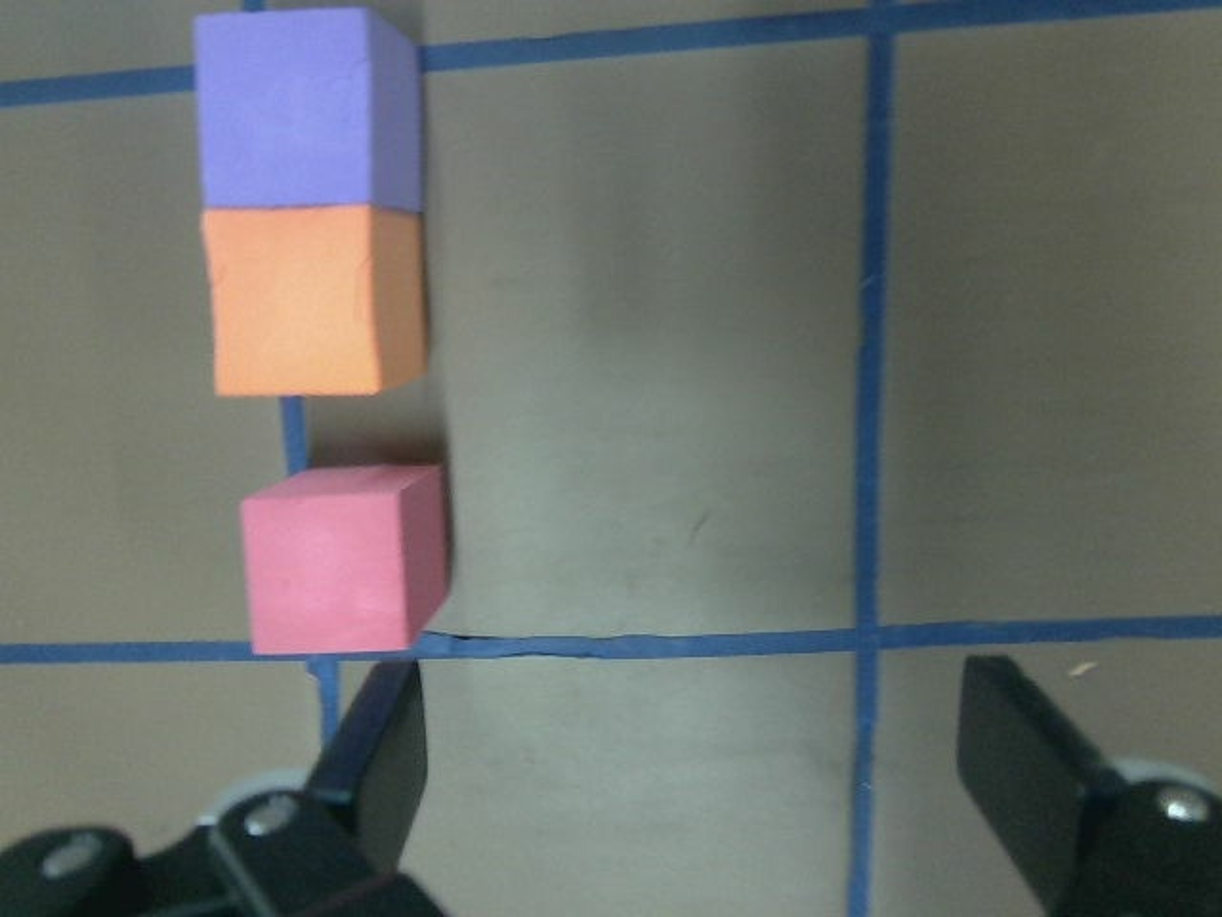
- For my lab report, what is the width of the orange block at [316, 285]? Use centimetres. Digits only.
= 7.4
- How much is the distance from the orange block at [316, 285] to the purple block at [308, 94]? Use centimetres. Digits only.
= 6.0
